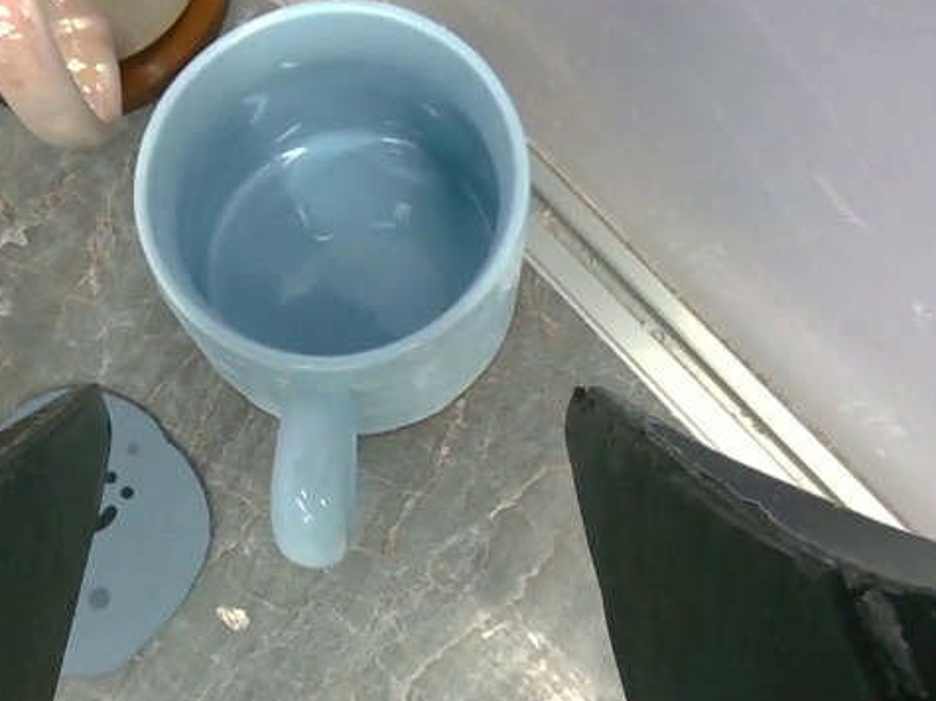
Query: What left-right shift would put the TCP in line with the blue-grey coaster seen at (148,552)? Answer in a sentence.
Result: The left-right offset of the blue-grey coaster seen at (148,552) with respect to the end effector is 6.1 cm to the left.
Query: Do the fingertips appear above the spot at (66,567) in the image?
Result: Yes.
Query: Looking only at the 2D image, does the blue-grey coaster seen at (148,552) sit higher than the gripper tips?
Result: No.
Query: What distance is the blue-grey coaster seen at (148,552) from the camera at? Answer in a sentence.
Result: From the viewpoint of this photo, the blue-grey coaster seen at (148,552) is 27.1 cm away.
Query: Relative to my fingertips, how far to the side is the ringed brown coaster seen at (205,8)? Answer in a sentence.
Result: Relative to the jaws, the side-to-side position of the ringed brown coaster seen at (205,8) is 4.7 cm to the left.
